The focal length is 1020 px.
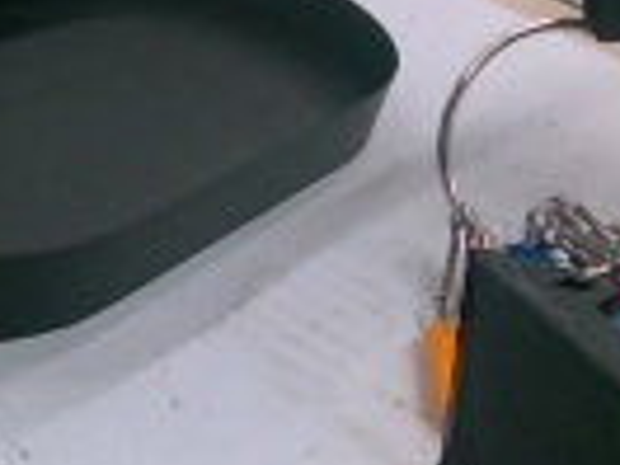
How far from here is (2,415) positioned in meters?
0.242

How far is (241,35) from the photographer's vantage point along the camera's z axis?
0.470 meters

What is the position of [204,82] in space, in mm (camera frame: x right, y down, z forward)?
(-44, -61, 425)

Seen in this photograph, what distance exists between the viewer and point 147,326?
0.948 feet

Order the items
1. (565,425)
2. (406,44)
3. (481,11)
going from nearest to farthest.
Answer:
(565,425) → (406,44) → (481,11)

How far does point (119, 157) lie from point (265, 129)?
7.0 cm

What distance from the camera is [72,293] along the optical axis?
0.272 m

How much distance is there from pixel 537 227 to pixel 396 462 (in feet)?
0.470

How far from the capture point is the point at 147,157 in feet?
1.194

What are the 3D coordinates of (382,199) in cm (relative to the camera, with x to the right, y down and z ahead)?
(2.5, -1.2, 39.2)

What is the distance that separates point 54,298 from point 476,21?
373mm

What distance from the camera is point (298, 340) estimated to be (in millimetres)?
306

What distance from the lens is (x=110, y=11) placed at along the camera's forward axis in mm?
450

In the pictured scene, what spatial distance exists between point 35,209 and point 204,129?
0.306 ft

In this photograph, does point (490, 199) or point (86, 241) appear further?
point (490, 199)

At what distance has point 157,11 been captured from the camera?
1.527ft

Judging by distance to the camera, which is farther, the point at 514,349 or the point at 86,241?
the point at 86,241
